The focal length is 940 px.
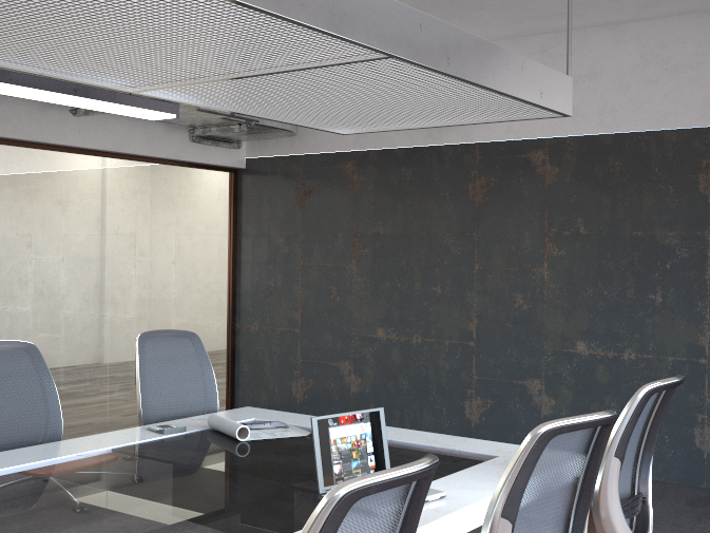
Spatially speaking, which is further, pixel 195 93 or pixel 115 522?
pixel 195 93

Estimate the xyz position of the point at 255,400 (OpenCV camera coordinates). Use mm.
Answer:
(-964, 1300, 9044)

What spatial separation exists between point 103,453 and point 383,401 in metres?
4.58

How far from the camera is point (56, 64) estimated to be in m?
3.58

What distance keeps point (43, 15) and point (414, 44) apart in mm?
1307

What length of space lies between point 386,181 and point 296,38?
511cm

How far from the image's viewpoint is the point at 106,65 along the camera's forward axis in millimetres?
3597

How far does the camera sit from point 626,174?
706cm

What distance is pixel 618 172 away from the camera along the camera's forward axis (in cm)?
710

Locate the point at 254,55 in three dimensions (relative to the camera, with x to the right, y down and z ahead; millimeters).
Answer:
(-367, -771, 3400)

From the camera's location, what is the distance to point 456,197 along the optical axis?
7.84 meters

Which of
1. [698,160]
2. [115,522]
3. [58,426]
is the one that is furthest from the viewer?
[698,160]

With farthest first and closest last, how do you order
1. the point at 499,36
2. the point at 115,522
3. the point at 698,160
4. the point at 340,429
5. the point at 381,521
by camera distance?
the point at 499,36
the point at 698,160
the point at 340,429
the point at 115,522
the point at 381,521

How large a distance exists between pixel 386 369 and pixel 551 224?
1943 millimetres

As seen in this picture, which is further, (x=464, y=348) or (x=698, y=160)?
(x=464, y=348)

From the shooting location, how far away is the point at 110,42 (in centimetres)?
320

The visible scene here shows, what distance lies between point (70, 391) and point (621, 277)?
174 inches

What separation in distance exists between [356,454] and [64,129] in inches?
193

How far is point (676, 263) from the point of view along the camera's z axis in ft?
22.5

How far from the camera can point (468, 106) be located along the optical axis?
4.52 metres

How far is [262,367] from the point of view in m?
9.00

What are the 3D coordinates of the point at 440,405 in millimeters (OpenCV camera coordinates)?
(713, 1169, 7921)

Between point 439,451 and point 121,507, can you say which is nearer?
point 121,507
